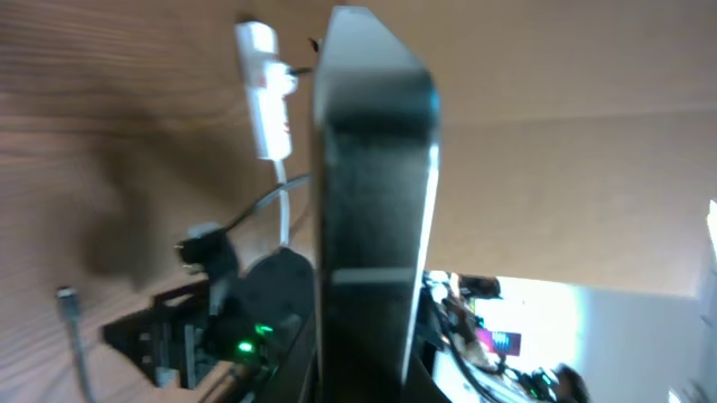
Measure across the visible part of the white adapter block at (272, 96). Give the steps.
Real span ≈ 20.8 cm
Edges: (258, 22), (284, 157)
Apparent span = √((284 − 258)² + (157 − 22)²) = 137 px
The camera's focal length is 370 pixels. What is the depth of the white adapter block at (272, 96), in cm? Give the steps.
Depth = focal length × real span / apparent span = 370 × 20.8 / 137 = 56.2 cm
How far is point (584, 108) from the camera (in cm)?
75.9
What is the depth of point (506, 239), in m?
0.906
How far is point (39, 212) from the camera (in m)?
0.312
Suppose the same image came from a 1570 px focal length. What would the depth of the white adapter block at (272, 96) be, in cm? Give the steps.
Depth = focal length × real span / apparent span = 1570 × 20.8 / 137 = 238.4 cm
